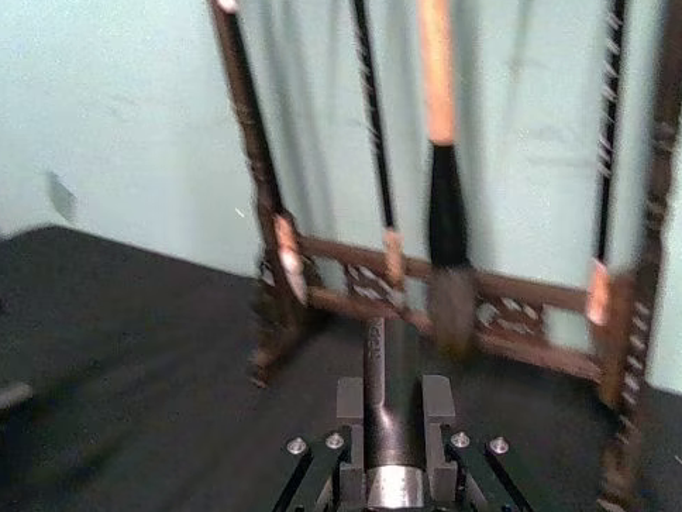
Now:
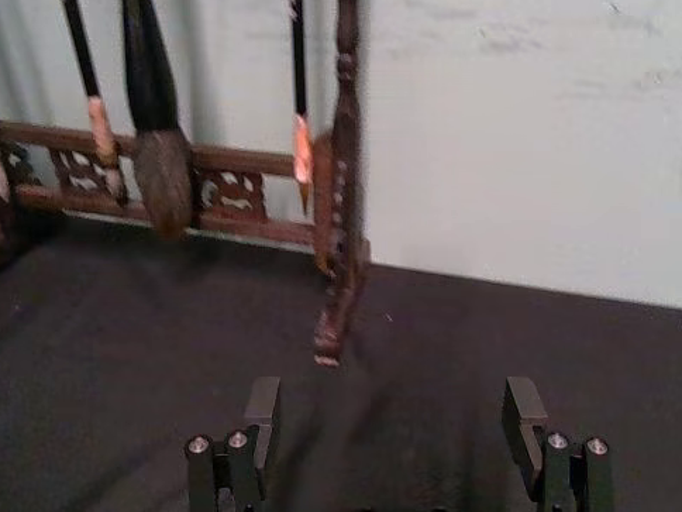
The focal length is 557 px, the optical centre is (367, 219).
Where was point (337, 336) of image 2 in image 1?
[627, 484]
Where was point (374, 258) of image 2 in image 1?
[654, 382]
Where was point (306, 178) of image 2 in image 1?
[602, 321]
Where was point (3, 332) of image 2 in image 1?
[300, 423]
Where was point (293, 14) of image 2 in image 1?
[604, 171]
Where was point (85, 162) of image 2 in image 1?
[372, 277]
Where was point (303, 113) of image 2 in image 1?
[602, 257]
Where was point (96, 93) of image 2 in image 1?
[391, 223]
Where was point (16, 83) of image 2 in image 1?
[308, 193]
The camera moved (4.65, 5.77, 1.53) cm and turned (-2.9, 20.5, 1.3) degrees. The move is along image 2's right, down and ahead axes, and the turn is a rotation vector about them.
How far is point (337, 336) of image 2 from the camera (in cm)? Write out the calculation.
In image 1: (627, 484)
Lens distortion: small
With the camera's turn undone = (627, 484) rotated by (2.9, -20.5, -1.3) degrees = (413, 425)
Shift in y = 425 − 336 = 89 px
Pixels from centre = 425 − 219 = 206 px
Depth = (focal length × move down − pixels from centre × move ahead) / shift = (557 × 5.77 − 206 × 1.53) / 89 = (3213.89 − 315.18) / 89 = 2898.71 / 89 = 32.6 cm
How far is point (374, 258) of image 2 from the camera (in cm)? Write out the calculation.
In image 1: (654, 382)
Lens distortion: small
With the camera's turn undone = (654, 382) rotated by (2.9, -20.5, -1.3) degrees = (434, 333)
Shift in y = 333 − 258 = 75 px
Pixels from centre = 333 − 219 = 114 px
Depth = (focal length × move down − pixels from centre × move ahead) / shift = (557 × 5.77 − 114 × 1.53) / 75 = (3213.89 − 174.42) / 75 = 3039.47 / 75 = 40.5 cm
